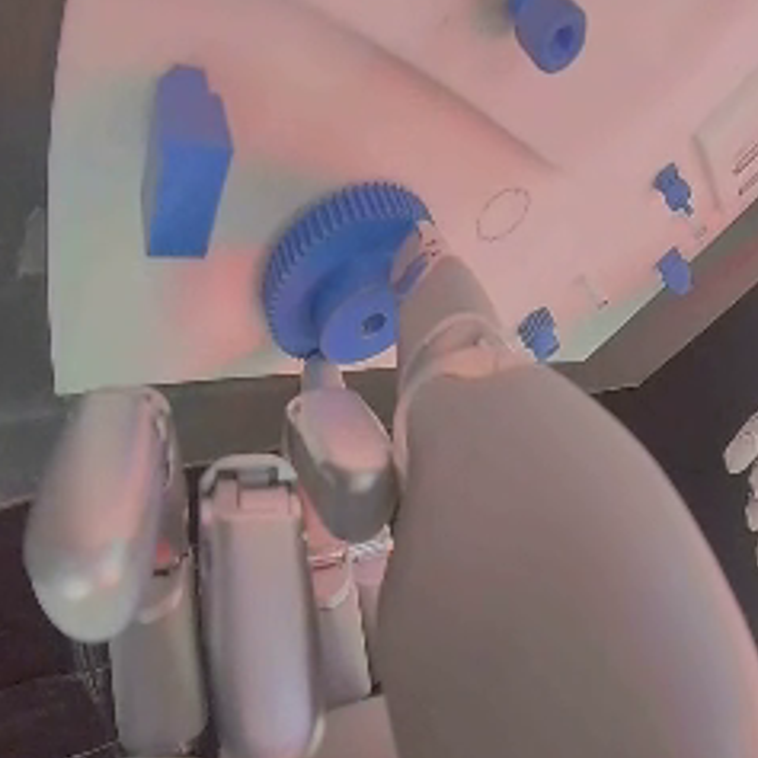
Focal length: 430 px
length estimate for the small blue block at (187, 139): 3.1cm
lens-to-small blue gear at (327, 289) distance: 12.0cm
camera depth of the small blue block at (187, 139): 5.8cm
